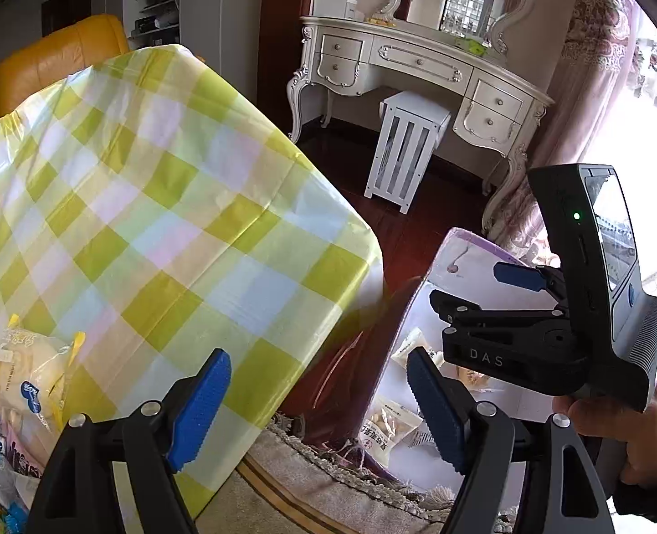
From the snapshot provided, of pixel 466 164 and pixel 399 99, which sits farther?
pixel 466 164

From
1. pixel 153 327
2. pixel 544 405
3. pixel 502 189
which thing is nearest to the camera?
pixel 153 327

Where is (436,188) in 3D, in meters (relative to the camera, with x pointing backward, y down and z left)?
(-1.496, -0.454, -0.622)

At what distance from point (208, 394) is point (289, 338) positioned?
116 millimetres

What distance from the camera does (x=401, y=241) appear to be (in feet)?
3.87

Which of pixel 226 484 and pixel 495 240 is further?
pixel 495 240

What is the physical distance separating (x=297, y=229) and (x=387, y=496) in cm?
23.7

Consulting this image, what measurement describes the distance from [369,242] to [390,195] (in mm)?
1064

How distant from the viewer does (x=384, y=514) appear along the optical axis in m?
0.11

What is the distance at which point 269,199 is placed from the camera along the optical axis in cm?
27.9

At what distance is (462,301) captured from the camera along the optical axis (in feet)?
0.56

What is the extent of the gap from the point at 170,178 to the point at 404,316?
291mm

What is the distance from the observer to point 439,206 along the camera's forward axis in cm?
139.7

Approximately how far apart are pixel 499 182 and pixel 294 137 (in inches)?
49.70

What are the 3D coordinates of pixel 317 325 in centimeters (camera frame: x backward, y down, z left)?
(-21.2, 4.5, 0.8)

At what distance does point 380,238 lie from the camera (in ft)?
3.83

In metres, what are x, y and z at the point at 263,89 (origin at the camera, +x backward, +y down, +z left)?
(-1.387, -1.055, 0.371)

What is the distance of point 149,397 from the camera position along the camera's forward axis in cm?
15.3

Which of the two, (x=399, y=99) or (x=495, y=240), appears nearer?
(x=399, y=99)

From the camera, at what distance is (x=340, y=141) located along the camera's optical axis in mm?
1701

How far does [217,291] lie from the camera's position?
21.5 centimetres

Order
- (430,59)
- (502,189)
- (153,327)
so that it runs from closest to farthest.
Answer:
(153,327) → (430,59) → (502,189)

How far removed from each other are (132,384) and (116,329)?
0.170ft
